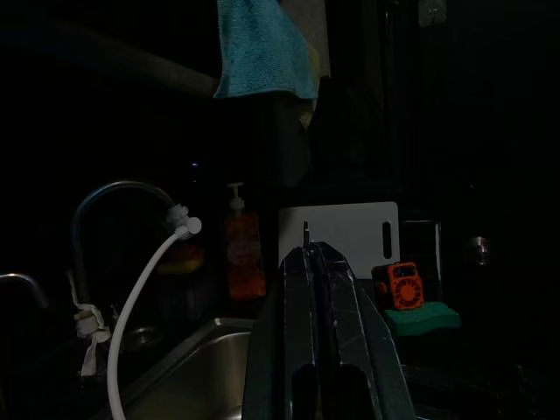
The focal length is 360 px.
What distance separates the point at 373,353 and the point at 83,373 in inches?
22.02

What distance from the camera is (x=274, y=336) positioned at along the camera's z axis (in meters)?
0.07

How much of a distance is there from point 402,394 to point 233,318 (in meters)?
0.72

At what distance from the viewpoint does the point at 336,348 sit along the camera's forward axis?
6.9 centimetres

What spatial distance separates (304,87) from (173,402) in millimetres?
562

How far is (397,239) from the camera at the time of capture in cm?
83.9

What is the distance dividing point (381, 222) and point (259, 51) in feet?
1.81

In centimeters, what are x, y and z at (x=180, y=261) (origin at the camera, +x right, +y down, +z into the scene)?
(-20.5, 11.3, 71.6)

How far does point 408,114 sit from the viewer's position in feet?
2.81

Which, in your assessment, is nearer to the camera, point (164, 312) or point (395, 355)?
point (395, 355)

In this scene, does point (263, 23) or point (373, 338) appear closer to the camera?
point (373, 338)

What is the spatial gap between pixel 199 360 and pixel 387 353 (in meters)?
0.65

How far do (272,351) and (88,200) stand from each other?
519 millimetres

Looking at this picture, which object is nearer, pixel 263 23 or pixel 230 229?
pixel 263 23

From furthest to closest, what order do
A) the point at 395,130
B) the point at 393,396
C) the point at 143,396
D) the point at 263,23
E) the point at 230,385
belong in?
the point at 395,130 → the point at 230,385 → the point at 143,396 → the point at 263,23 → the point at 393,396

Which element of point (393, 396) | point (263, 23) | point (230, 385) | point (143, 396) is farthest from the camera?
point (230, 385)

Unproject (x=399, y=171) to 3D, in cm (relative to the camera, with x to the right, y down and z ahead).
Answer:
(29.3, -8.4, 87.5)

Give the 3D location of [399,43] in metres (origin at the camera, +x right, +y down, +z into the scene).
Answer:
(0.284, -0.391, 0.846)

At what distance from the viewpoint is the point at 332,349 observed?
0.07 m

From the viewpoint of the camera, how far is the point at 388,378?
6.4cm

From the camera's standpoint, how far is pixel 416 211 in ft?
2.88

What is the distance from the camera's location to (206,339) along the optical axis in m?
0.69

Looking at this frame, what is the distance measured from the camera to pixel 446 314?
601 mm
